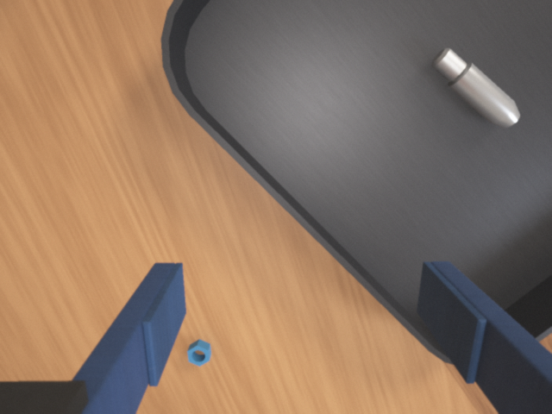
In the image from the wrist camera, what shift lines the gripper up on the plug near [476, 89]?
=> 3.4 inches right, 2.4 inches up
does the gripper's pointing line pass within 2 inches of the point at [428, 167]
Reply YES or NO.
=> NO
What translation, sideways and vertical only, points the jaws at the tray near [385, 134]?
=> 2.0 inches right, 1.5 inches up
